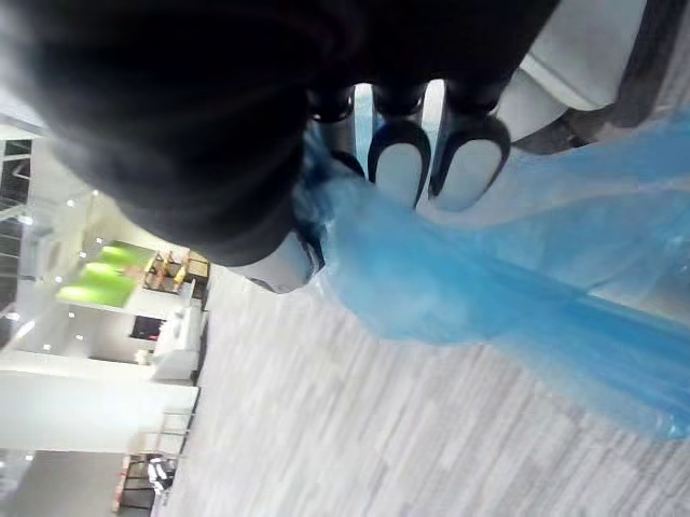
Depth to the spot at x=591, y=50, please.
approximately 0.486m
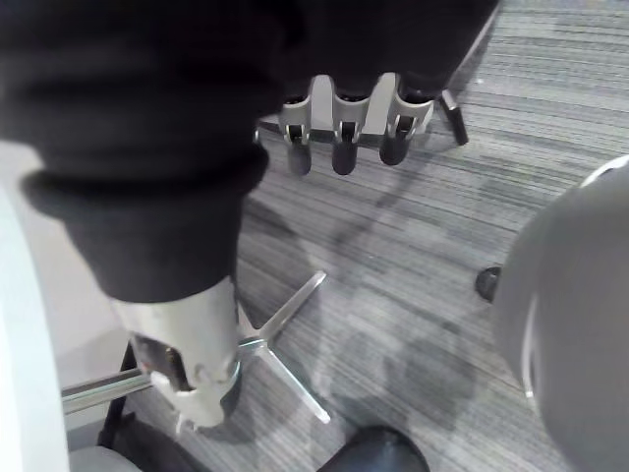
Depth to the spot at x=228, y=339, please.
approximately 0.072m
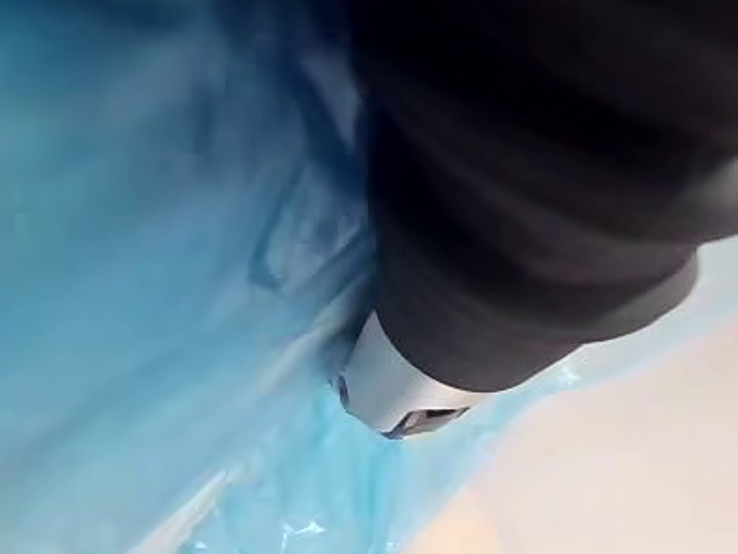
Depth to the spot at x=506, y=327, please.
approximately 0.070m
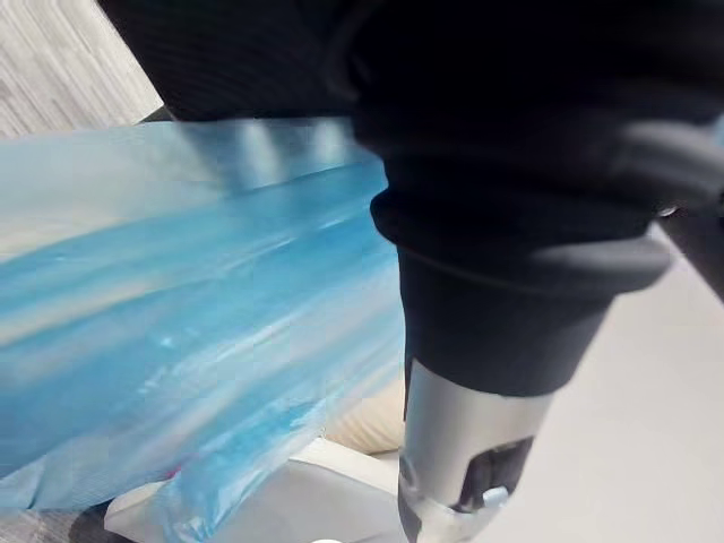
Depth to the spot at x=545, y=218, please.
approximately 0.064m
